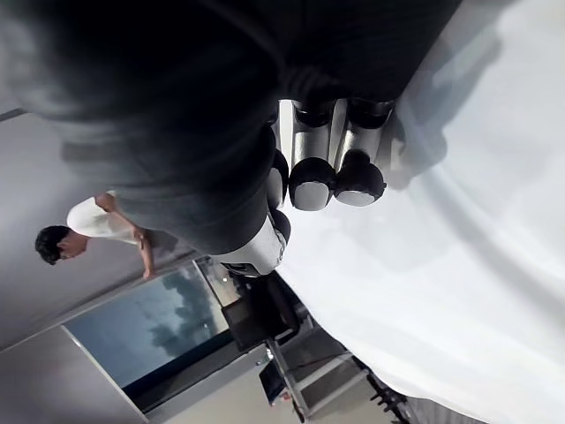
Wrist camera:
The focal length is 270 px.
Roughly how much farther back than pixel (550, 166) is pixel (457, 187)? Roughly is fine. Tell me briefly.
Answer:
3 cm, approximately.
Estimate the distance between the camera and pixel (333, 163). Roughly is fine. Tell me briefly.
Answer:
Approximately 13 cm.
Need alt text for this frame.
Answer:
Robot fingers above a white surface, with a person in a white shirt in the background.
Depth reading at the point at (459, 266)? Roughly is fine. Tell me briefly.
Answer:
Looks like 15 cm.
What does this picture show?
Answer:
It's a tilted wrist-camera view of a black and silver robot hand over a white surface, with a person and a window in the room behind.
What's the distance to pixel (433, 139) from the camera position? Roughly is fine. Answer in a sentence.
Answer:
Pixel (433, 139) sits about 12 cm away.
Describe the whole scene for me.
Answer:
A robot hand with black and silver fingers hangs over a plain white surface. The view is tilted, and a dark-haired person in a white T-shirt is off to one side near a window. There is also a metal frame and some dark equipment in the background.
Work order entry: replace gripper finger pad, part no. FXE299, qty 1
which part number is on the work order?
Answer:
FXE299
